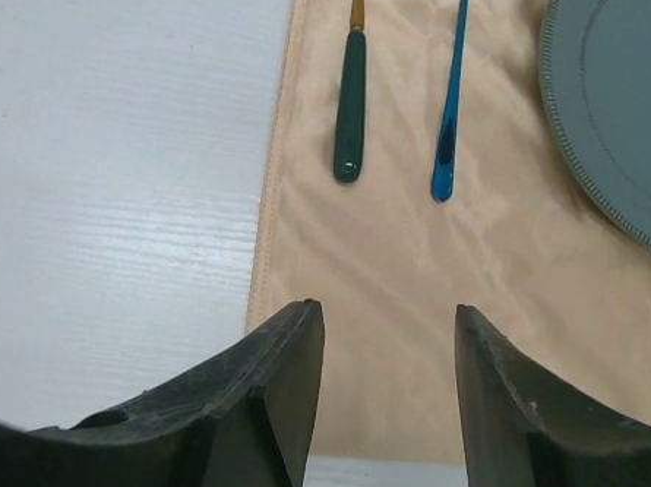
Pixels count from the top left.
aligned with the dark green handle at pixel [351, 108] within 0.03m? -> No
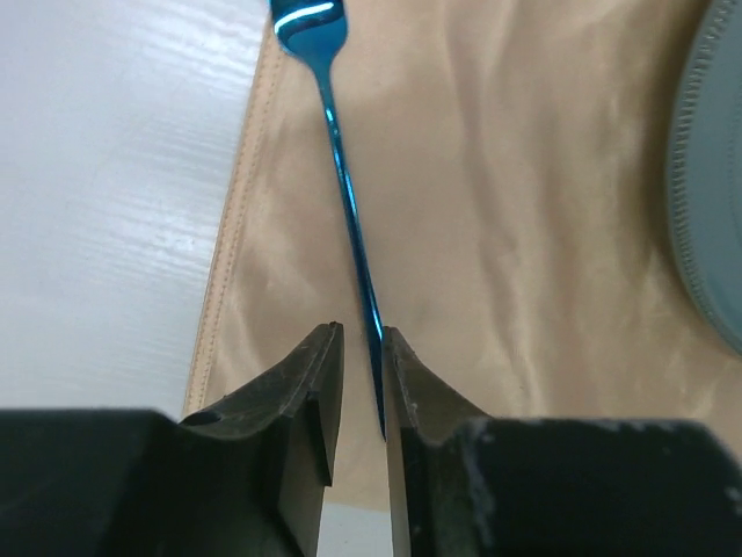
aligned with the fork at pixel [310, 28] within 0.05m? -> No
